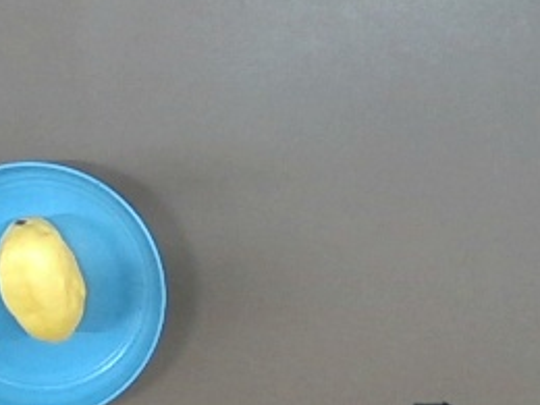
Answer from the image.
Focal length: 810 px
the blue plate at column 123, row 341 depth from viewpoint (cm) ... 60.3
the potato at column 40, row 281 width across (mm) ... 57
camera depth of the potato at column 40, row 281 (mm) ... 546
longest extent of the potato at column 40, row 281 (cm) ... 8.8
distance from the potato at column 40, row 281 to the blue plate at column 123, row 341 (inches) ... 3.7
